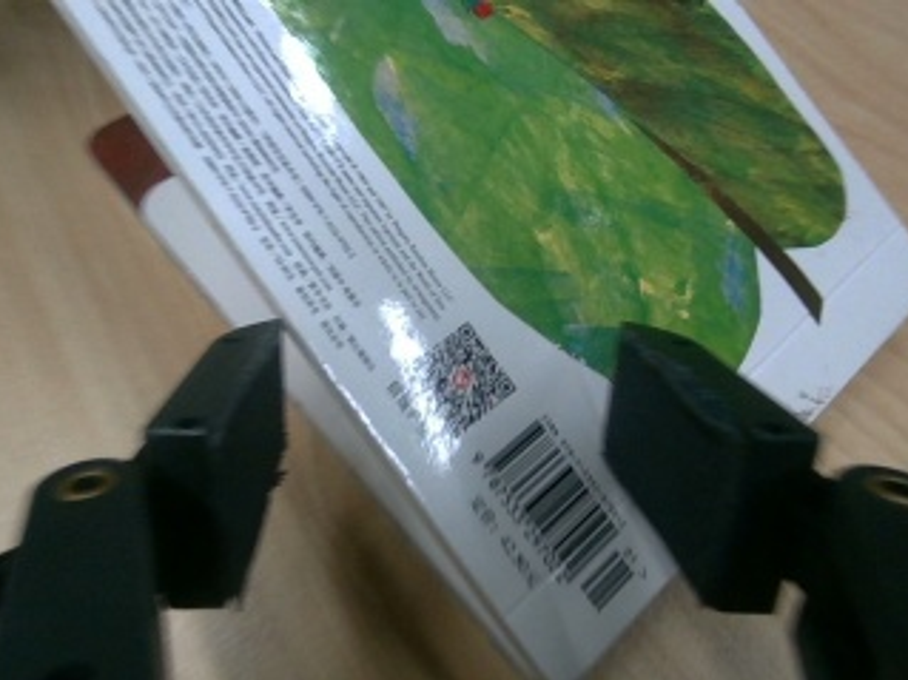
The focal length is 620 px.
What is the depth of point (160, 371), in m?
0.140
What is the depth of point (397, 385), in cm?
10.7
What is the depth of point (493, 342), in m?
0.113
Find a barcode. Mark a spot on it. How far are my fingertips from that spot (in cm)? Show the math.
Where the fingertips would meet: pixel (435, 376), depth ≈ 11.2 cm
Barcode: pixel (553, 502), depth ≈ 10.7 cm
Forward = object depth - fingertip depth = 10.7 - 11.2 = -0.5 cm
Right of the fingertips ≈ 2.0 cm
Down from the fingertips ≈ 2.2 cm
Total distance = √(forward² + right² + down²) = √((-0.5)² + 2.0² + 2.2²) = 3.0 cm
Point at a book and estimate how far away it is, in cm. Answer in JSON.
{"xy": [456, 180], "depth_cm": 11.9}
